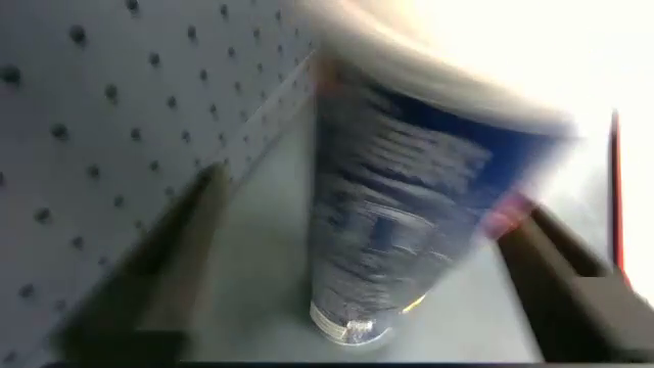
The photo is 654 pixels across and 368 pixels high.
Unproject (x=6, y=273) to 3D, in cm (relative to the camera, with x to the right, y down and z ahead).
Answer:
(-13.5, 3.5, 13.9)

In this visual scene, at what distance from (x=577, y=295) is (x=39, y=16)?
182mm

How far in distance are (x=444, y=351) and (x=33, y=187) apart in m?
0.234

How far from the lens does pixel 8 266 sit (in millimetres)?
138

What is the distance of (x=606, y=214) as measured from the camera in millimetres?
279

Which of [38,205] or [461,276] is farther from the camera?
[461,276]

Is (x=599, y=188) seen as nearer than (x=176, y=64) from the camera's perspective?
No

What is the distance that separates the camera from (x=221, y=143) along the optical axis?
0.243m

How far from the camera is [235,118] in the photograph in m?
0.248

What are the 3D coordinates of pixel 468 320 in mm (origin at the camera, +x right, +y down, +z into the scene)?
(94, 88, 225)

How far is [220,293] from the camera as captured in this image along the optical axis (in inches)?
9.03

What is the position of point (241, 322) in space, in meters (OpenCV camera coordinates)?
(-0.057, 0.087, 0.220)

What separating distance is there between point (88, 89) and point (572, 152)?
382mm

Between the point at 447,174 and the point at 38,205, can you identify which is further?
the point at 38,205

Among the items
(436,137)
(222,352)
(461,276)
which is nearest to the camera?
(436,137)

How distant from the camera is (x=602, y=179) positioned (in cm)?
30.2

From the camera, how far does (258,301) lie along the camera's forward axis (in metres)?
0.228

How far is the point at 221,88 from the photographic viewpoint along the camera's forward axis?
0.221 meters

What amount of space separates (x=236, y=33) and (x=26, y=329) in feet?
0.642

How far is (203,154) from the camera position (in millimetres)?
228

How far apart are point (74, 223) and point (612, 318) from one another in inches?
7.98

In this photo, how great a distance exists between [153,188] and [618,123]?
1.454ft

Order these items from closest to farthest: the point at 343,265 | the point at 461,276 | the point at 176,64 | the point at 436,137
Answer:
the point at 436,137 < the point at 343,265 < the point at 176,64 < the point at 461,276
